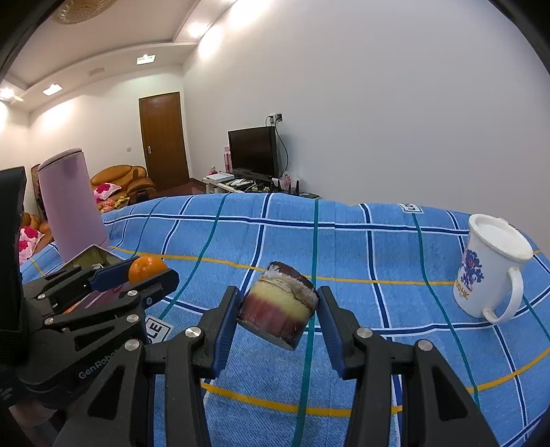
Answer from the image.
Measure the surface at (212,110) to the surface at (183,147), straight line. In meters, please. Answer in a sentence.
As the crow flies, the surface at (212,110) to the surface at (183,147) is 1.66 meters.

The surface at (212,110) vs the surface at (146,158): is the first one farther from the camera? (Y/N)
N

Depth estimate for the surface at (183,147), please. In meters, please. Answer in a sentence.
From where the picture was taken, the surface at (183,147) is about 3.94 meters away.

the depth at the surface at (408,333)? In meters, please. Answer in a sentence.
The distance from the camera to the surface at (408,333) is 0.15 meters.

